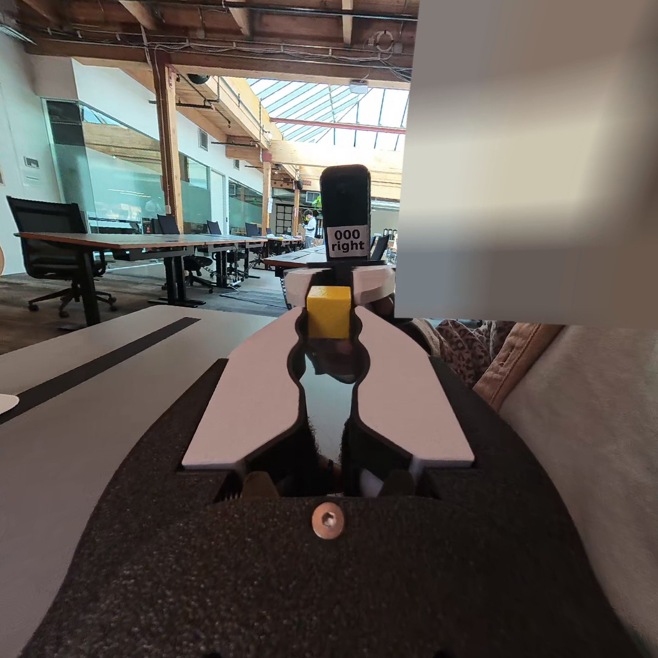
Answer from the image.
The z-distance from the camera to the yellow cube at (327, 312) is 5 in.
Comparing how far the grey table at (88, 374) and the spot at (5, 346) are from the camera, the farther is the spot at (5, 346).
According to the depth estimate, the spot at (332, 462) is 12 in from the camera.
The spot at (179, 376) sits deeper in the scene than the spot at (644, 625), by 13 in.
